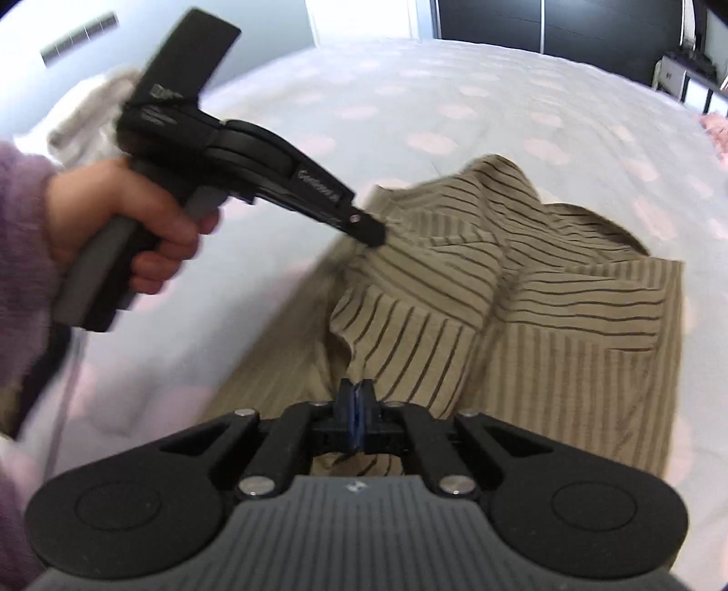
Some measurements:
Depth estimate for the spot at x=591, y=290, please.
213 millimeters

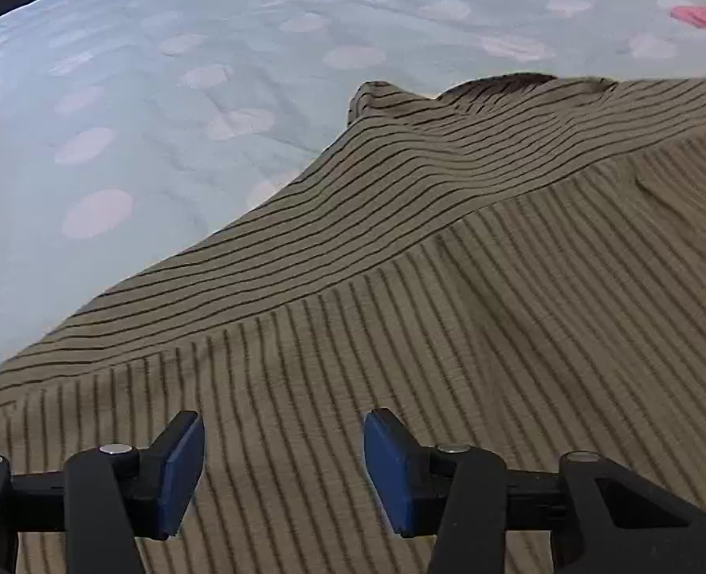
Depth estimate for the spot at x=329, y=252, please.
416 millimeters

